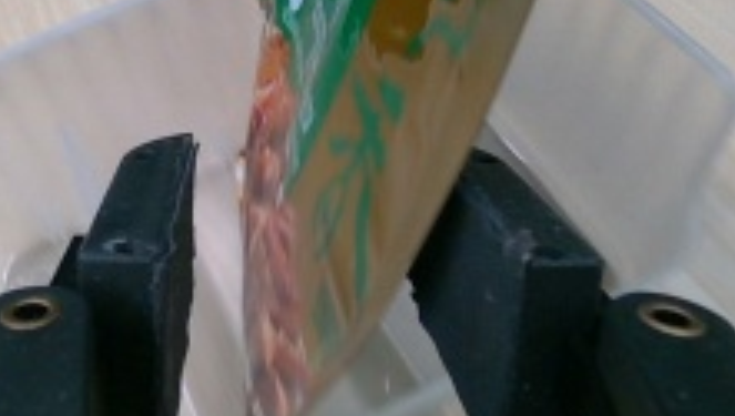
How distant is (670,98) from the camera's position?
0.729 ft

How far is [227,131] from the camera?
290 millimetres

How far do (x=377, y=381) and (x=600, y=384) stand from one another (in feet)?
0.612

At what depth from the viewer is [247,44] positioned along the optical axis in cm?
26.2

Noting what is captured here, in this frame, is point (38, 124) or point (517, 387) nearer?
point (517, 387)

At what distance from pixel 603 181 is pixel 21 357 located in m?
0.232

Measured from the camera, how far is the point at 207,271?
0.909 ft

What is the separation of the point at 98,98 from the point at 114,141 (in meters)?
0.023

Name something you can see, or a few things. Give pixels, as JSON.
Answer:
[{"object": "packet", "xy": [380, 54]}]

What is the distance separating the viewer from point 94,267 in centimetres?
6.9

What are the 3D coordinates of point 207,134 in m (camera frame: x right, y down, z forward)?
(-0.065, -0.029, 0.286)

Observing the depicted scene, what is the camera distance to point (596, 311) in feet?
0.258

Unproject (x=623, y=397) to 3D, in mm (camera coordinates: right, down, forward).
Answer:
(22, 16, 70)

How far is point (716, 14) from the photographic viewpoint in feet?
1.127

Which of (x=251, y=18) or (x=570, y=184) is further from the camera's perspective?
(x=570, y=184)

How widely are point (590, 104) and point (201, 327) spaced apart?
0.514 feet

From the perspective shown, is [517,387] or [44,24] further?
[44,24]

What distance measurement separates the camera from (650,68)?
224mm
